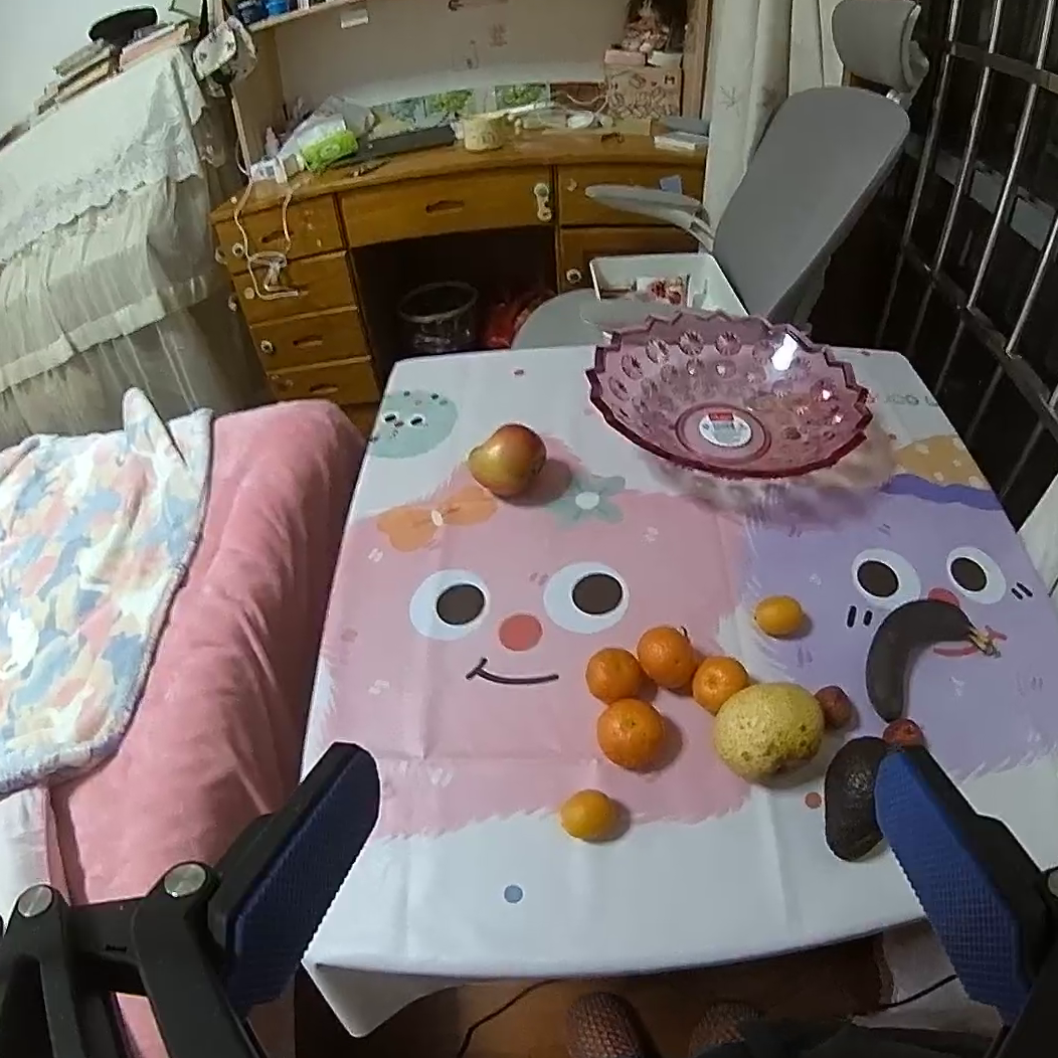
the yellow fruit at (771, 724) est. width ... 0.07 m
shallower of the yellow fruit at (771, 724) and the pink bowl ... the yellow fruit
the pink quilt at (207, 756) depth (from camera) ... 0.55 m
